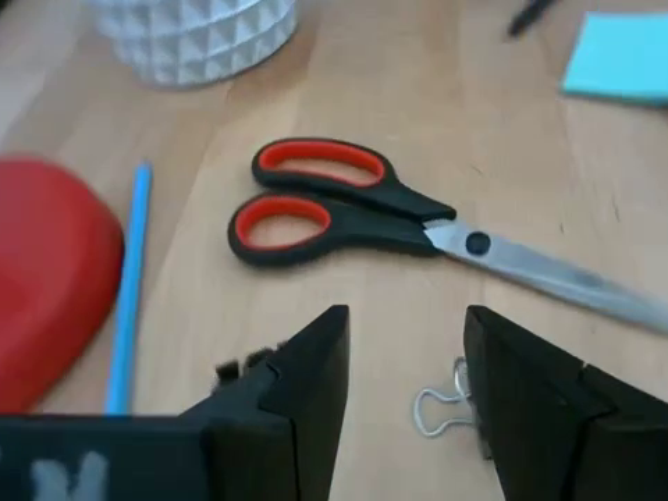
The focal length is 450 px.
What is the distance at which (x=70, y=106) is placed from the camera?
0.977 feet

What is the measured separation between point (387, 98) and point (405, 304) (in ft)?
0.43

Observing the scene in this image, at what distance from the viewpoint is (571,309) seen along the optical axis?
0.16 meters

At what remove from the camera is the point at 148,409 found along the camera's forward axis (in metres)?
0.16

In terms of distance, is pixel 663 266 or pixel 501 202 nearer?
pixel 663 266

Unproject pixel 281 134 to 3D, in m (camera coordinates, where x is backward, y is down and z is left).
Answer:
(-0.248, -0.063, 0.028)

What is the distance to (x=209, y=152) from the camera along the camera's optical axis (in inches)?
9.75

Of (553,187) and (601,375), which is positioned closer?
(601,375)

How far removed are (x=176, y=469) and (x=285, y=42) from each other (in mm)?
306

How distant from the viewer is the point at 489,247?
0.581 feet

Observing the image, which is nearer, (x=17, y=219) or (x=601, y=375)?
(x=601, y=375)

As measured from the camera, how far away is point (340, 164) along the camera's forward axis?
0.719 feet

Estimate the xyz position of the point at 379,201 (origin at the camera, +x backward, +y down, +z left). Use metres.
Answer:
(-0.196, -0.021, -0.020)

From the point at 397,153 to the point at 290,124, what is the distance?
0.07 metres

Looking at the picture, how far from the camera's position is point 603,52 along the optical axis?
0.792 feet

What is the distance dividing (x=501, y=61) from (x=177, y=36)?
185mm

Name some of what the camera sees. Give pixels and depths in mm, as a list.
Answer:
- small binder clip (446, 408): 147 mm
- blue pen (125, 291): 192 mm

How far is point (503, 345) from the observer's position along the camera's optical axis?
0.276ft
